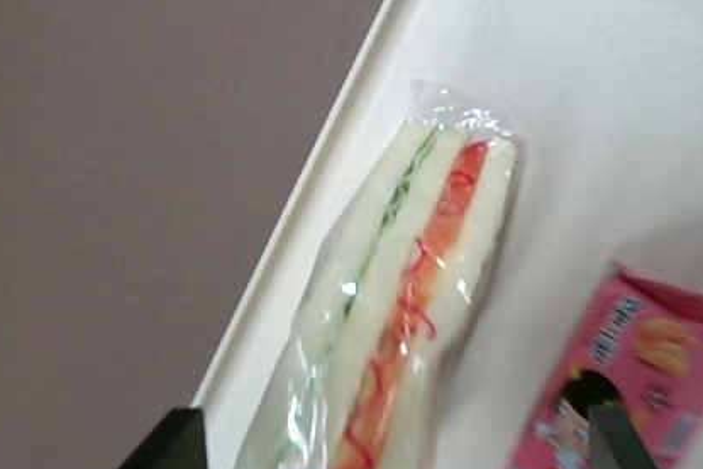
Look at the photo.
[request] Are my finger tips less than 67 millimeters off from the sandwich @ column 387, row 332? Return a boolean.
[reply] true
